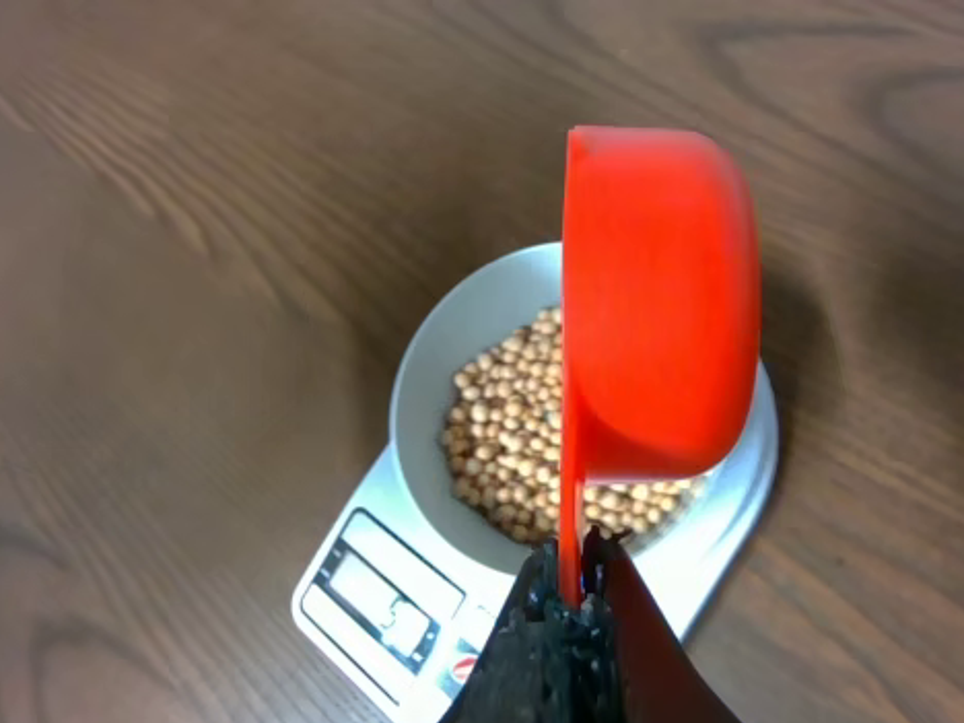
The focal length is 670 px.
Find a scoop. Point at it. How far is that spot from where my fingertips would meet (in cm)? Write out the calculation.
Where the fingertips would meet: at (556, 612), depth: about 9.5 cm
Scoop: at (662, 264), depth: about 9.2 cm
Ahead = object depth - fingertip depth = 9.2 - 9.5 = -0.3 cm
Right of the fingertips: about 1.5 cm
Down from the fingertips: about -4.9 cm
Distance = sqrt(ahead^2 + right^2 + down^2) = sqrt((-0.3)^2 + 1.5^2 + (-4.9)^2) = 5.1 cm
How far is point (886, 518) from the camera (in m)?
0.264
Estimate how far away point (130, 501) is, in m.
0.366
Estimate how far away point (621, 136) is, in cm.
10.3
